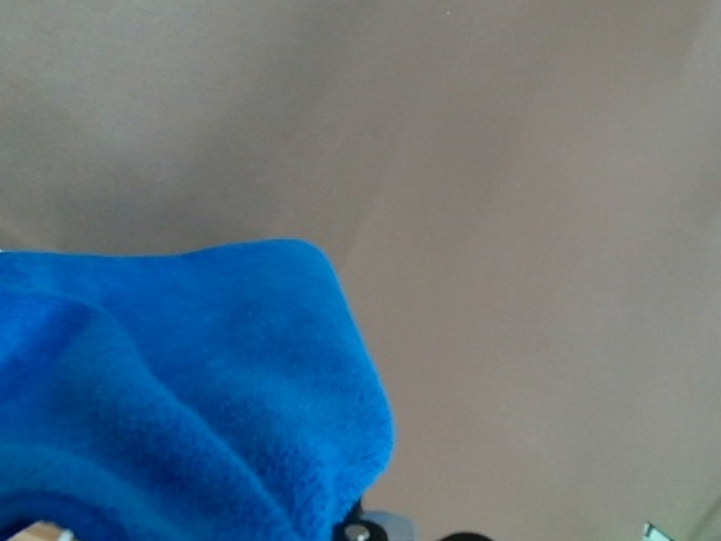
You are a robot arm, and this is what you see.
Q: How much depth separates the towel at [157, 406] from the point at [101, 224] in millimeters? No need to be exact.
A: 198 mm
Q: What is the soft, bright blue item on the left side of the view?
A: It is a fuzzy cloth that looks like a towel.
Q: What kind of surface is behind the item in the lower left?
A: Behind it is a plain grayish-brown surface.
Q: i need the depth for the point at [560, 72]
Report lengths in millimeters. No need to be exact.
A: 508 mm
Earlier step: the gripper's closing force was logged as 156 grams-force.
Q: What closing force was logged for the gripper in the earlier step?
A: The logged closing force was 156 grams-force.
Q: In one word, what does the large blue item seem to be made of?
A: Fabric
